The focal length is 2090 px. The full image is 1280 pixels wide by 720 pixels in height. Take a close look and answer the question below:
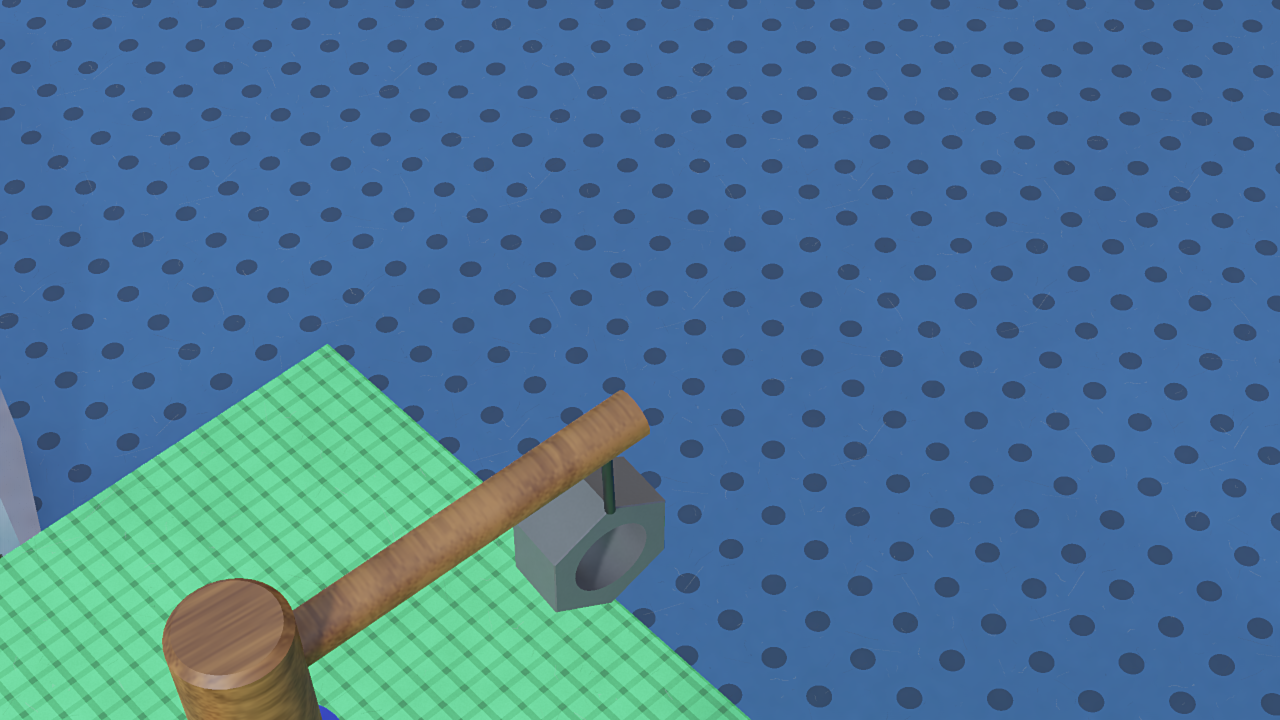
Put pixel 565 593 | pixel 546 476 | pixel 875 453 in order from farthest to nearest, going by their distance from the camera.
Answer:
1. pixel 875 453
2. pixel 565 593
3. pixel 546 476

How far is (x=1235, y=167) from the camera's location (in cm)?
220.1

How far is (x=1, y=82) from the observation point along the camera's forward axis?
7.701 ft

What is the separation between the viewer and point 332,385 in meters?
1.125

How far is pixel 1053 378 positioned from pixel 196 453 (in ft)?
3.664

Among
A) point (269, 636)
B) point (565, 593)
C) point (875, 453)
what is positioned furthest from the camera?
point (875, 453)

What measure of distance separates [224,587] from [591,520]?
92 mm

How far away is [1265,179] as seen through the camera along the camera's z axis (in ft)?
7.177

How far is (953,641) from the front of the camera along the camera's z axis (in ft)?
5.988

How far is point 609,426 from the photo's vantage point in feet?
1.487

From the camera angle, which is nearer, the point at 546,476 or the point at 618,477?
the point at 546,476

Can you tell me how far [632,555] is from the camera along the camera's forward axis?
19.77 inches

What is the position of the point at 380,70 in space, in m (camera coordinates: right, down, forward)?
(-0.290, -0.324, 2.342)

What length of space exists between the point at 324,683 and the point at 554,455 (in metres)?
0.583

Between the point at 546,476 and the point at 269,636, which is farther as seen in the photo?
the point at 546,476

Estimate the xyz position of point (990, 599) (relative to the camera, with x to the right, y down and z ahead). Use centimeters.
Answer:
(31.0, 21.2, 185.3)

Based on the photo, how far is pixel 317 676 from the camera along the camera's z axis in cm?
100.4

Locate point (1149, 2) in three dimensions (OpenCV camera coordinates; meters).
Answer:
(0.579, -0.406, 2.380)

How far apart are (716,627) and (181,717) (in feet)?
2.949

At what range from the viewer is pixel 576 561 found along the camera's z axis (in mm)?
484

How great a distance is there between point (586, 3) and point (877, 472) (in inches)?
29.32

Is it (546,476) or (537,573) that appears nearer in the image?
(546,476)
